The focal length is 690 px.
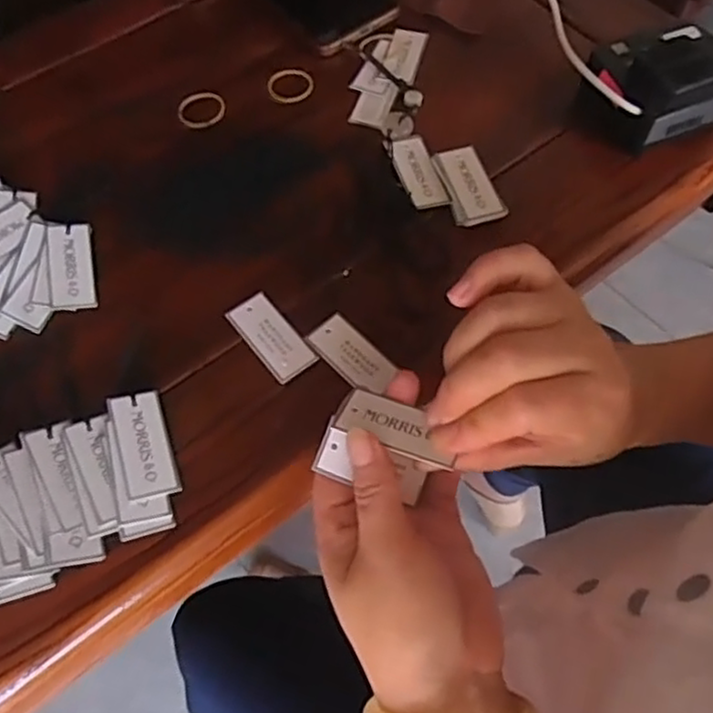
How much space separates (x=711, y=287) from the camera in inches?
50.50

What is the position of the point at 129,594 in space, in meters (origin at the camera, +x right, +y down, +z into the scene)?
(-0.113, 0.118, 0.345)

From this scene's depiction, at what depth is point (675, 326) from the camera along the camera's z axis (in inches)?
50.65

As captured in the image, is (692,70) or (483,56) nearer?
(692,70)

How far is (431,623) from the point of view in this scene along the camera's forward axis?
26.6 cm

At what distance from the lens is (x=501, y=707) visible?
0.905ft

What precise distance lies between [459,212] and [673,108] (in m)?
0.149

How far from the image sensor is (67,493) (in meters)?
0.350

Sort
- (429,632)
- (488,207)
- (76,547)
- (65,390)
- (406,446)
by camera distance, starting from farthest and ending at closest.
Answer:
1. (488,207)
2. (65,390)
3. (76,547)
4. (406,446)
5. (429,632)

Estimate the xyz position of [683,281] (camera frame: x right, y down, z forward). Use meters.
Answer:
(0.605, -0.139, 1.284)

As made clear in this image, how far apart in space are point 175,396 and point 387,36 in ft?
1.046

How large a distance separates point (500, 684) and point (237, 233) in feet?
0.971

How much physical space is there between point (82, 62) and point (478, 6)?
30.3 cm

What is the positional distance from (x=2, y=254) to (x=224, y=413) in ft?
0.573

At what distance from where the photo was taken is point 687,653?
0.228 meters

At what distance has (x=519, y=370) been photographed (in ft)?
0.886

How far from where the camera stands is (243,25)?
53.2cm

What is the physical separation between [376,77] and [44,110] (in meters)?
0.238

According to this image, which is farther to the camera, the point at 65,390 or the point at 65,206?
the point at 65,206

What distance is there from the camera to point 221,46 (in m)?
0.525

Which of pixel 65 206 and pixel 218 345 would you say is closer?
pixel 218 345

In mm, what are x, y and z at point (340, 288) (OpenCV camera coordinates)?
(-10, -41, 418)

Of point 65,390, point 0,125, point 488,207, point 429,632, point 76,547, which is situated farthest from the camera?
point 0,125
